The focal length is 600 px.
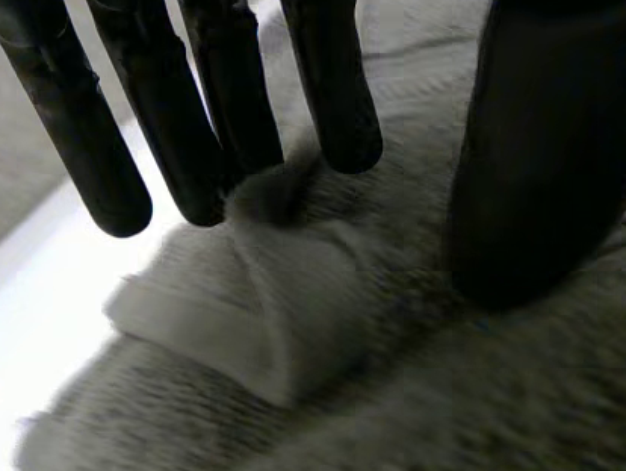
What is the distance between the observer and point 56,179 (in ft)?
1.976

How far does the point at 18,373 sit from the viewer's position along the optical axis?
296mm

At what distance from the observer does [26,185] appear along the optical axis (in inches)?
22.85

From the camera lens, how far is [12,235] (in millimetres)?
554
